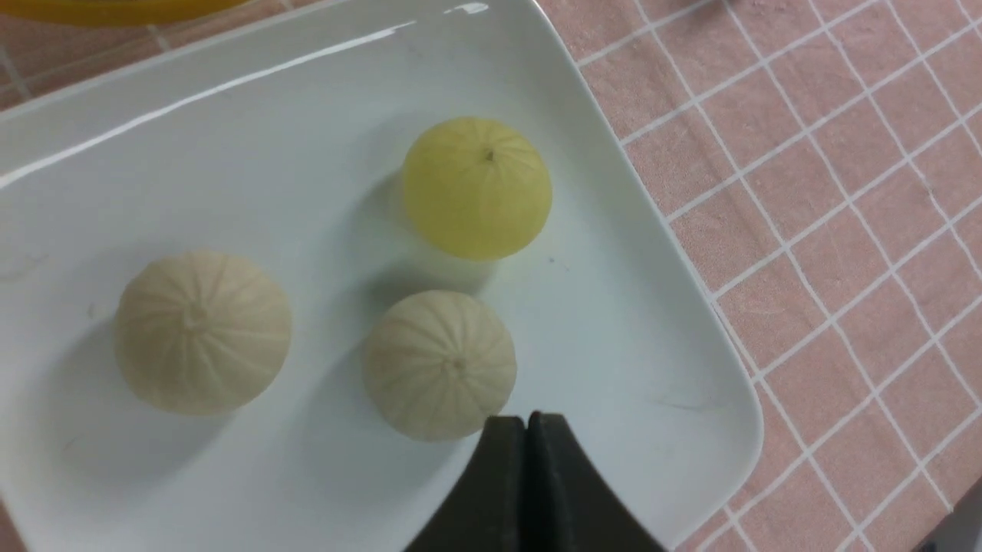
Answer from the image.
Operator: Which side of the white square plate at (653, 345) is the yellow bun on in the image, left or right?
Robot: left
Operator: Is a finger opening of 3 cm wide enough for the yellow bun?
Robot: no
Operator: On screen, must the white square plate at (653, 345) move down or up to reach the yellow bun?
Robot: up
